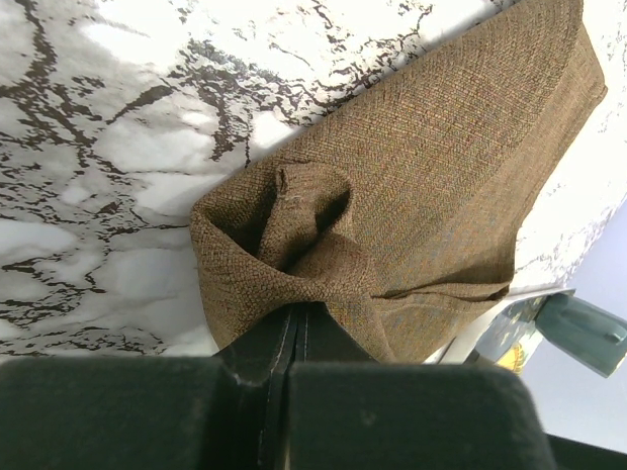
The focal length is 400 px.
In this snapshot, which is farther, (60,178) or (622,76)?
(622,76)

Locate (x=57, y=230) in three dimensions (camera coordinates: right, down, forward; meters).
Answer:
(-0.057, -0.001, 0.089)

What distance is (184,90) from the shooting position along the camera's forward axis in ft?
0.299

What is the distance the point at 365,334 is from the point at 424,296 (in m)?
0.069

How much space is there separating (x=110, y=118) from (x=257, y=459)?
0.238 feet

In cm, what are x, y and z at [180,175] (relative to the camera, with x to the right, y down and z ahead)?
(-3.4, -1.5, 10.1)

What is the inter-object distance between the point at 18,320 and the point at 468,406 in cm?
10.3

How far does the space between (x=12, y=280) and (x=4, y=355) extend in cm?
2.2

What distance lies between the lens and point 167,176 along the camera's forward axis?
9.9 cm

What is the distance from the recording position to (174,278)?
117 mm

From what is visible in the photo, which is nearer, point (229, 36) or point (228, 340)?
point (229, 36)

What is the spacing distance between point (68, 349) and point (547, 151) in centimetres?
26.4

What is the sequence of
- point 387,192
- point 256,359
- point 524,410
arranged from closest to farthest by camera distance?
point 524,410
point 256,359
point 387,192

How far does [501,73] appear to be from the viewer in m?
0.145

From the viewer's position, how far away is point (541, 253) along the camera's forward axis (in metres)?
0.419

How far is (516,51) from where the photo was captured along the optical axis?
5.72 inches

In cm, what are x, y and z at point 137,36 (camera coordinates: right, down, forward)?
(-3.5, -4.0, 8.0)

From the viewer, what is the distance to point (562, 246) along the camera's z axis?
475 millimetres

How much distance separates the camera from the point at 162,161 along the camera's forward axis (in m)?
0.096

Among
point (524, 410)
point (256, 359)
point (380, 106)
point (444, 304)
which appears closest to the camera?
point (524, 410)

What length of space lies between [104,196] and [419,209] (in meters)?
0.116

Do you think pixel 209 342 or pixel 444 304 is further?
pixel 444 304

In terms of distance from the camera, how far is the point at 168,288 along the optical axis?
0.117 metres
